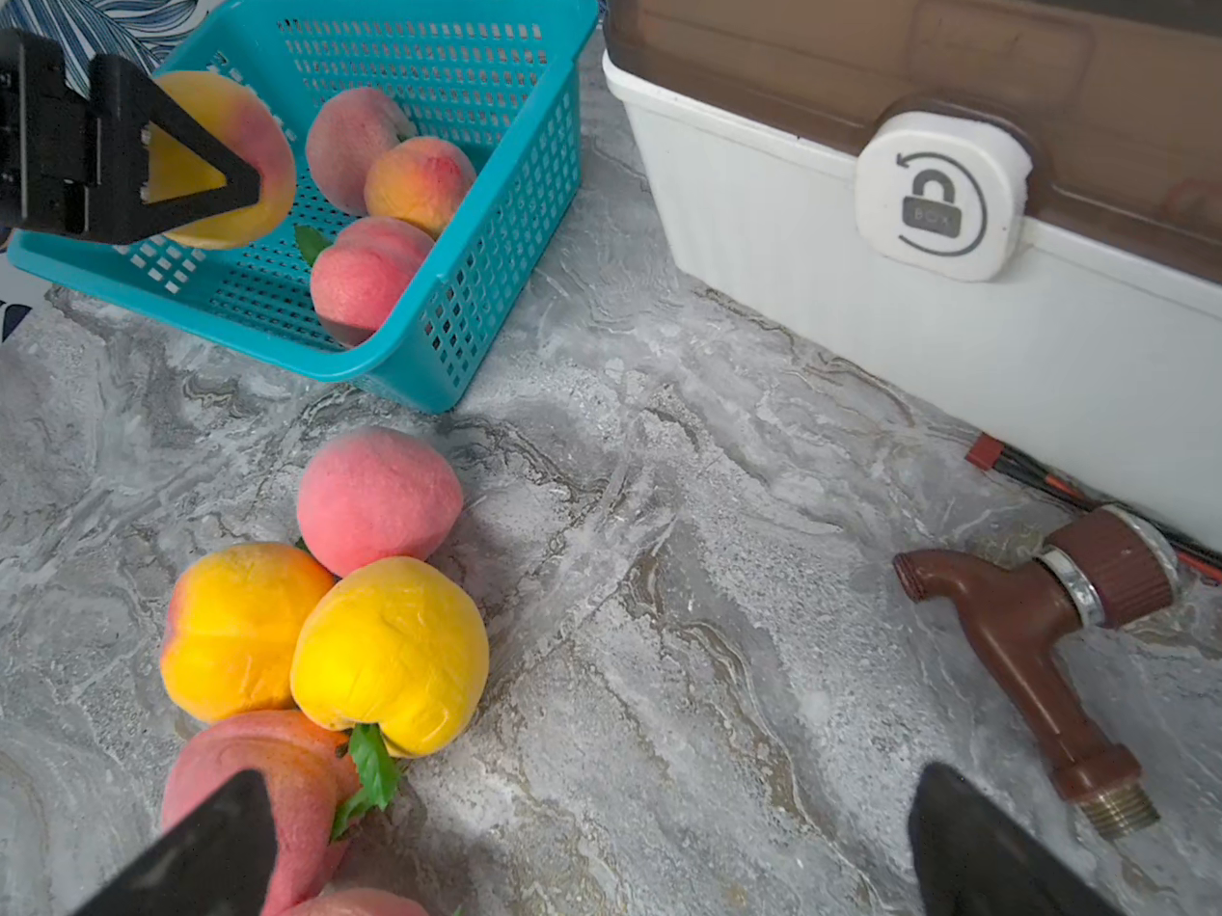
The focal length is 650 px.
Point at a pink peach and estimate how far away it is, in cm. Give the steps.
Pixel: (360, 125)
Opposite edges: (322, 192), (385, 94)
Size in the image = √((385 − 322)² + (192 − 94)²) = 117 px
Real size ≈ 7.7 cm
Distance from the camera = focal length × real size / size in the image = 650 × 7.7 / 117 = 42.8 cm
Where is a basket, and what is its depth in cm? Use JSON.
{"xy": [469, 49], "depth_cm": 43.2}
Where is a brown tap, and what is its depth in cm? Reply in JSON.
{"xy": [1105, 576], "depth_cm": 23.2}
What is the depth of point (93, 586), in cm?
41.7
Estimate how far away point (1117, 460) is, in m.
0.245
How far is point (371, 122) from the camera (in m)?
0.439
